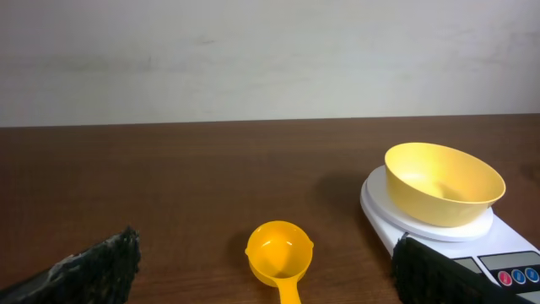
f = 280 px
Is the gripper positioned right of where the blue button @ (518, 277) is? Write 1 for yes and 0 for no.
0
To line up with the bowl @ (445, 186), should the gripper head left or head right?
right
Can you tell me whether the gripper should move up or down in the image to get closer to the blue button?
down
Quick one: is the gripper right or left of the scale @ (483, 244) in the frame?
left
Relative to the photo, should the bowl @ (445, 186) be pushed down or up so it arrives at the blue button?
down
